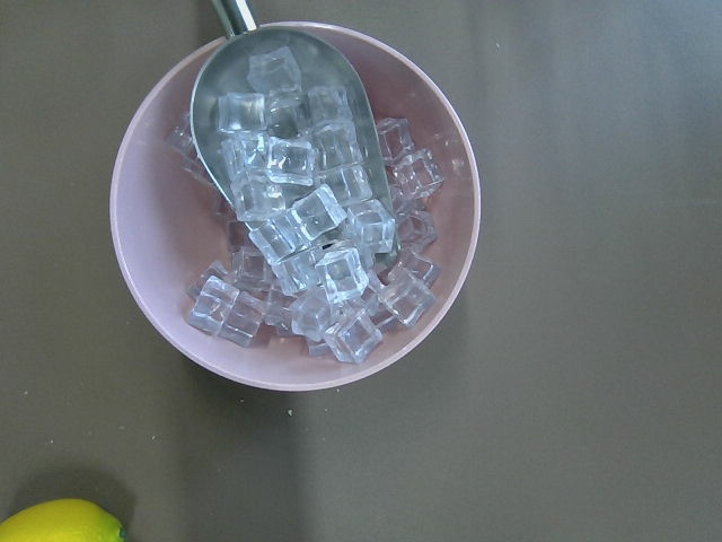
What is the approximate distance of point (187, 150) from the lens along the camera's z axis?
320mm

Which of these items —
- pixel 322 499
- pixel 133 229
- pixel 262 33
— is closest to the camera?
pixel 262 33

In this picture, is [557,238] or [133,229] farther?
[557,238]

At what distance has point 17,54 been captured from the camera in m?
0.39

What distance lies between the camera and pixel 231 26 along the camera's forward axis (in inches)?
10.47

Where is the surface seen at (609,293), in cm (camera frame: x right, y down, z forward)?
(17.8, 1.7, 37.5)

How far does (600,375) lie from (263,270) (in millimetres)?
248

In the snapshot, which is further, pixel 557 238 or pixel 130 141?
pixel 557 238

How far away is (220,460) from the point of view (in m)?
0.37

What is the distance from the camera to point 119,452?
14.59 inches

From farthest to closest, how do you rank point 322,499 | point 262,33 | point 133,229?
point 322,499, point 133,229, point 262,33

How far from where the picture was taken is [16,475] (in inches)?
14.56

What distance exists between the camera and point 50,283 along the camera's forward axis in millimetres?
377

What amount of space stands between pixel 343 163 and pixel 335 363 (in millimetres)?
115

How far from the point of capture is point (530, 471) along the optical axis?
1.211ft

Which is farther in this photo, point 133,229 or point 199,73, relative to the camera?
point 133,229

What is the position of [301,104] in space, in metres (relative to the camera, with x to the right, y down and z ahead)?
(-0.034, -0.092, 0.291)

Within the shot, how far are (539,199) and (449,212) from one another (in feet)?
0.32

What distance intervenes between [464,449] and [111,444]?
9.88 inches

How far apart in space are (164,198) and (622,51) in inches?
13.38

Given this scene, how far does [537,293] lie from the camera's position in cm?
37.5

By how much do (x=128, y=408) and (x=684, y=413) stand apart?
0.40 meters

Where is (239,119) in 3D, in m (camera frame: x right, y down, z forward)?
(-0.069, -0.084, 0.293)
